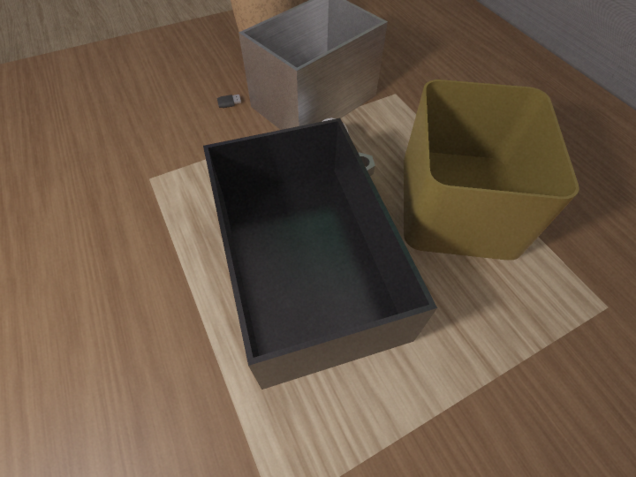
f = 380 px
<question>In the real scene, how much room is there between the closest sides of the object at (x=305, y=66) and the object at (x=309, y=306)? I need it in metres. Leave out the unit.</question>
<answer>0.05</answer>
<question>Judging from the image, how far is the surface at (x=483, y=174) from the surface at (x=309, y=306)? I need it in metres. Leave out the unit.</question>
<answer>0.25</answer>
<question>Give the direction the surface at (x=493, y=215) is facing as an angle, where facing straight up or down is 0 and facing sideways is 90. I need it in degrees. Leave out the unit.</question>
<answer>90</answer>
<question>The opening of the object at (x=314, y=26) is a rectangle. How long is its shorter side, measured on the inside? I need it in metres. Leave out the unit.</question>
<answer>0.09</answer>
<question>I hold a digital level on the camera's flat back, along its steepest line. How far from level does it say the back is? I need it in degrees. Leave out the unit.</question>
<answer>33</answer>
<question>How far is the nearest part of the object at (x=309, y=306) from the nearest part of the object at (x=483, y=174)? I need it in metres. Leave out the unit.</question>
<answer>0.03</answer>
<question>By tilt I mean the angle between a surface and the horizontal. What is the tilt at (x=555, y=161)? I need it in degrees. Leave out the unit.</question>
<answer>90</answer>
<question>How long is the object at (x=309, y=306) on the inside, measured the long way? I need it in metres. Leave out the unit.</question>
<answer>0.20</answer>
